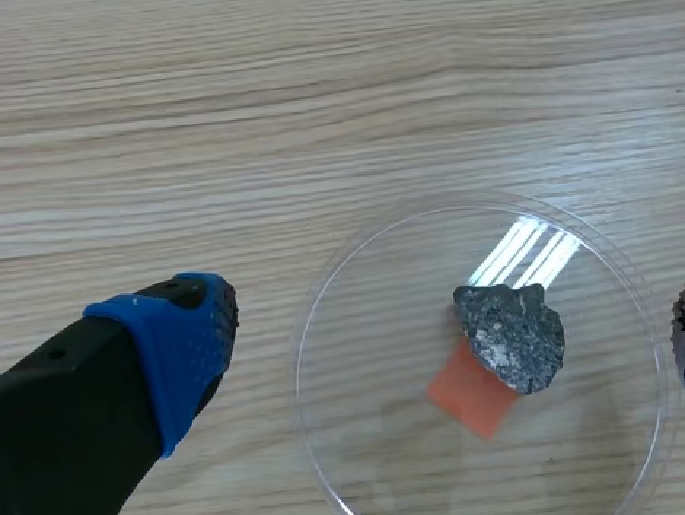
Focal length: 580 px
[request] Would the claim that the dark grey mineral is smaller than the petri dish seen at (452, 504) be incorrect for the real objects?
A) yes
B) no
[reply] B
[request] Suppose someone pokes the dark grey mineral so it slides left in the picture; does it go toward the centre or away from the centre of the frame?
A) away from the centre
B) toward the centre
[reply] B
[request] Which would hide a smaller part of the camera image when carried close to the lens, the petri dish seen at (452, 504) or the dark grey mineral?
A) the petri dish
B) the dark grey mineral
[reply] B
